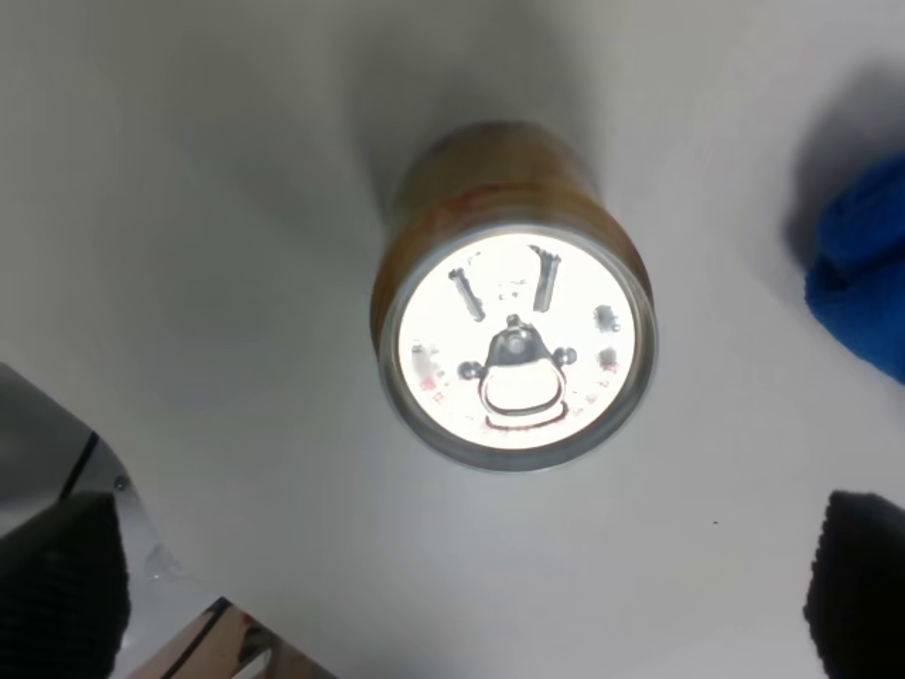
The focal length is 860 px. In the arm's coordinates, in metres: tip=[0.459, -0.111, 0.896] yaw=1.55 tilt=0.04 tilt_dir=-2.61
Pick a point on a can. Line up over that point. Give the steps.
Can: pixel (512, 352)
Where the gripper would land: (464, 366)
Gap right in the picture ≈ 0.010 m
Gap up in the picture ≈ 0.003 m
Picture right, in the arm's axes = (cos(yaw), sin(yaw)) = (cos(1.55), sin(1.55)) = (0.021, 1.000)
Picture up, in the arm's axes = (-sin(yaw), cos(yaw)) = (-1.000, 0.021)
Move = gap right · picture right + gap up · picture up = 0.010 · (0.021, 1.000) + 0.003 · (-1.000, 0.021) = (-0.003, 0.010) m
Goal = tip + move = (0.459, -0.111) + (-0.003, 0.010) = (0.456, -0.101) m
Length of the move = √((-0.003)² + 0.010²) = 0.010 m
Lined up before the move (within 0.02 m)? 0.010 < 0.02, so yes
